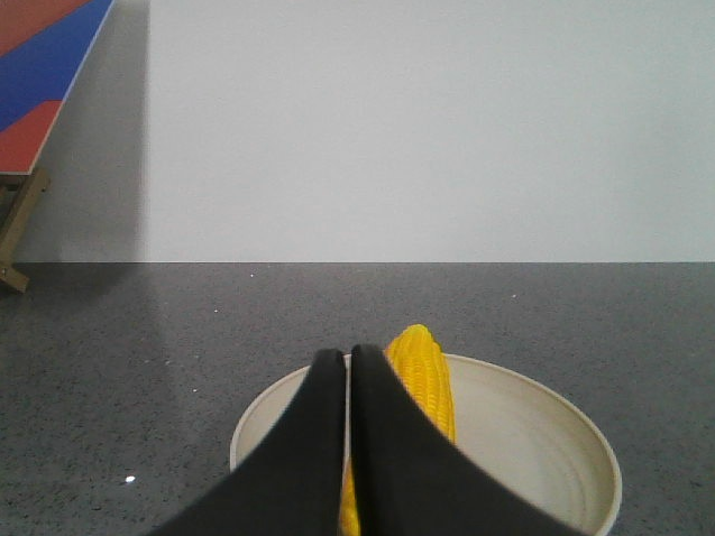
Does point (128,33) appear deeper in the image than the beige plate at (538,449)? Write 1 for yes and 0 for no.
1
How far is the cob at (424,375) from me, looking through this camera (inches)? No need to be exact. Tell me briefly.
The cob at (424,375) sits 12 inches from the camera.
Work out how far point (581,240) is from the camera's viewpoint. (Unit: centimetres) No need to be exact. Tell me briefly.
Point (581,240) sits 69 centimetres from the camera.
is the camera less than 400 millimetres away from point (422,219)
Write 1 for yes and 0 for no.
0
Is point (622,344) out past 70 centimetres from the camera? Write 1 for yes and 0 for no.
0
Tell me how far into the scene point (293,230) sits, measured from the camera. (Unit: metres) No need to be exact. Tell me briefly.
In camera coordinates, point (293,230) has a depth of 0.67 metres.
